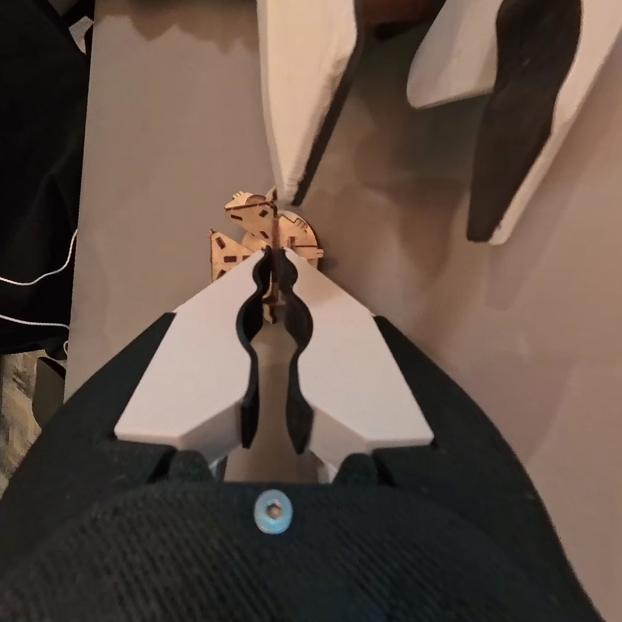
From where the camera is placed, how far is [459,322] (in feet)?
0.493

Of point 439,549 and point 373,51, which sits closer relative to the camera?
point 439,549

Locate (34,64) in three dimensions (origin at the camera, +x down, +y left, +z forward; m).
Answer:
(-0.217, 0.243, 0.250)

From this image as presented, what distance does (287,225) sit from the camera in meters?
0.163

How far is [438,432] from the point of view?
71mm

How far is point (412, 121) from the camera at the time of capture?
0.491ft

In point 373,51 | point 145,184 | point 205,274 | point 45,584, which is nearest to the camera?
point 45,584

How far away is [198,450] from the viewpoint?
0.219 feet

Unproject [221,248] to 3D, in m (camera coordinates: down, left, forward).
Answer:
(-0.034, 0.049, 0.173)

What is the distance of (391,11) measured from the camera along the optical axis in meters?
0.118

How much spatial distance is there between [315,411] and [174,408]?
0.029m

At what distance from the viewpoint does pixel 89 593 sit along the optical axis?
0.043 m

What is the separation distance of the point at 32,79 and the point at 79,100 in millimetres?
37

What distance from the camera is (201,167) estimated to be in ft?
0.690

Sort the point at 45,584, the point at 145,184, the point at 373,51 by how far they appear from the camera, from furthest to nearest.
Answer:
the point at 145,184
the point at 373,51
the point at 45,584

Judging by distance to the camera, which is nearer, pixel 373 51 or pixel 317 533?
pixel 317 533

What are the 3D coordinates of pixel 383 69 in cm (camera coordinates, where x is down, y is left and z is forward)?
(-11.4, -3.4, 15.2)

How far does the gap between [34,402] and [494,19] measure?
0.660 meters

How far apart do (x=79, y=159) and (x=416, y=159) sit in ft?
1.018

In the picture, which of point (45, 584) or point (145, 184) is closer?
point (45, 584)

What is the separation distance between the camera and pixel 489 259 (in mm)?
142

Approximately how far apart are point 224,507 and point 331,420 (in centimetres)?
2.6
